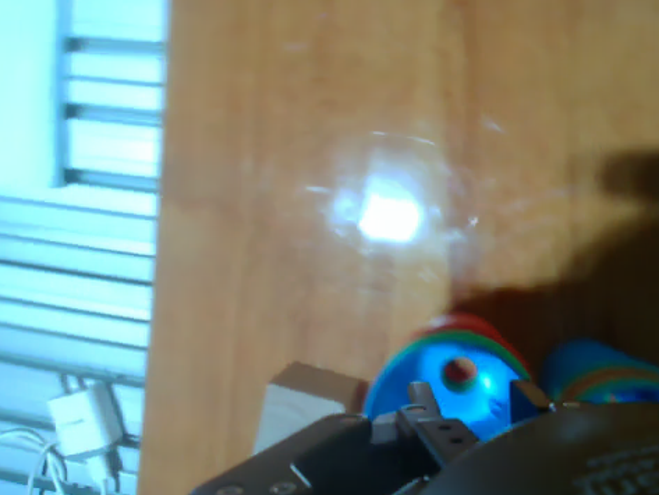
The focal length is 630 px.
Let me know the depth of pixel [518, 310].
about 38.8 cm

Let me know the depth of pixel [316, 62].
about 40.5 cm

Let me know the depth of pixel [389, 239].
about 40.3 cm

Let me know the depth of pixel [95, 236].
about 45.3 cm

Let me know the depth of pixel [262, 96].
about 41.5 cm

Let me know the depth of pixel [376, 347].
about 41.1 cm

